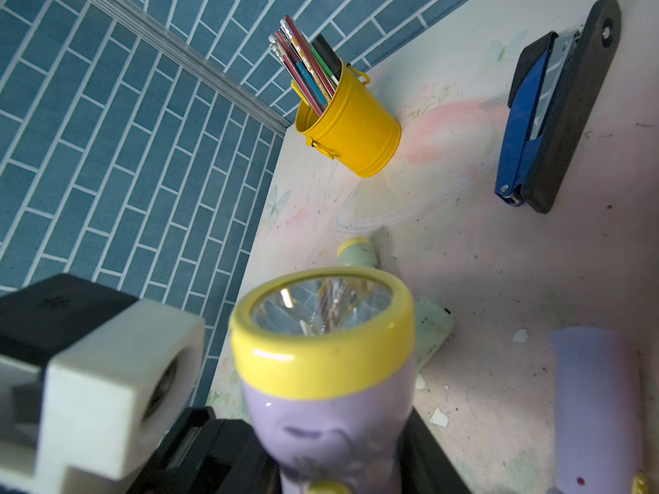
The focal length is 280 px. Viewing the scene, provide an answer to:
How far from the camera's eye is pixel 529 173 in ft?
0.694

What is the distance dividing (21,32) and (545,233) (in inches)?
32.49

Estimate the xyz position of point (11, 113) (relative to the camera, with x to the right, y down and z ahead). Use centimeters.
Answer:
(-54.0, -21.0, 49.1)

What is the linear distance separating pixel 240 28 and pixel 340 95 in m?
0.377

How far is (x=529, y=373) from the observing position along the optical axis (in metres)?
0.202

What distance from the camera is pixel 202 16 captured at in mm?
559

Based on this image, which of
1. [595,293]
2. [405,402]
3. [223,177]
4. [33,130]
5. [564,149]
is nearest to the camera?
[405,402]

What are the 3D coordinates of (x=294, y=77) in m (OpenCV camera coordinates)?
(-0.044, -0.202, 0.363)

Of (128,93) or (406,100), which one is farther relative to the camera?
(128,93)

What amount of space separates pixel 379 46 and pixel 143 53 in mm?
493

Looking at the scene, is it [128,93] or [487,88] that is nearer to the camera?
[487,88]

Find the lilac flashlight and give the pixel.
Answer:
[323,410]

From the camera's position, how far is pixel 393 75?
1.506ft

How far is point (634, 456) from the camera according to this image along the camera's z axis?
136mm

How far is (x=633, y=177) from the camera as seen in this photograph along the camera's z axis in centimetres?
19.4

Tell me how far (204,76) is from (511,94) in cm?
66.6

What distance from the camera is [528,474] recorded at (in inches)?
7.25

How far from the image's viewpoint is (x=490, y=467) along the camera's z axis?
200mm
